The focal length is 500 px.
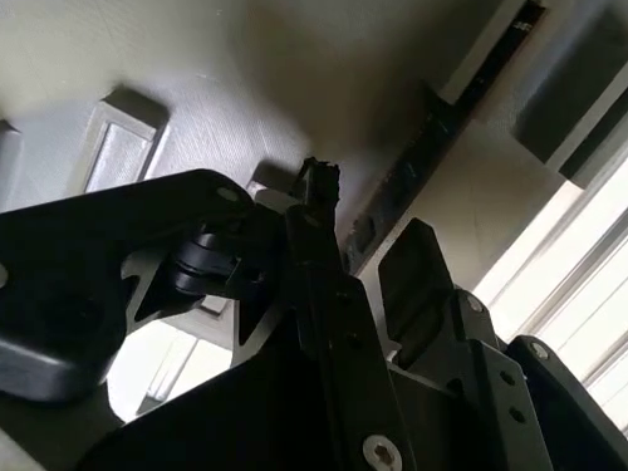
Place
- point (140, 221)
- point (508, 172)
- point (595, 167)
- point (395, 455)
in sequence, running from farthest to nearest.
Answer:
point (508, 172)
point (595, 167)
point (140, 221)
point (395, 455)

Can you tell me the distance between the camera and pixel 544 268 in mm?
181

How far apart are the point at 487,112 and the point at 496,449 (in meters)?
0.11

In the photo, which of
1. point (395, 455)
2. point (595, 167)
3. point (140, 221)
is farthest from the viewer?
point (595, 167)

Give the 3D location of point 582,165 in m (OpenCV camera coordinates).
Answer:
(0.075, -0.020, 0.134)

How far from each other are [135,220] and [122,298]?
20 millimetres

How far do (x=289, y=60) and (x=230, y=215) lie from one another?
0.06 meters

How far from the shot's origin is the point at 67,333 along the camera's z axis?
6.6 cm

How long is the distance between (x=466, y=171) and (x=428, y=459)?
105 mm

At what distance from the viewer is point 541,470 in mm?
71

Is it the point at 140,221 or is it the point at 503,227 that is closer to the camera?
the point at 140,221

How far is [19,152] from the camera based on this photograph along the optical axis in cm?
15.7

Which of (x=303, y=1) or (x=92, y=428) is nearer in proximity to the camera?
(x=92, y=428)

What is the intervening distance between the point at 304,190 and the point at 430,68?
0.05m

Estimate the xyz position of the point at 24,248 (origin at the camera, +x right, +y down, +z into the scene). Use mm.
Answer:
(-42, 2, 74)

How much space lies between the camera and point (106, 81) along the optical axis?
146mm

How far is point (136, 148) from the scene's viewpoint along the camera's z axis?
150 mm

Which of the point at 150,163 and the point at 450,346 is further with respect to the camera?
the point at 150,163

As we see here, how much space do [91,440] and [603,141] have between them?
136 millimetres

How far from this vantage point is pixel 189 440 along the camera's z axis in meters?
0.06

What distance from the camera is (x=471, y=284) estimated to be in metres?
0.18

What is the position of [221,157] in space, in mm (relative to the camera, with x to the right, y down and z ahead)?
(-28, -24, 156)

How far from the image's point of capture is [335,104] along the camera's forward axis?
14.8cm
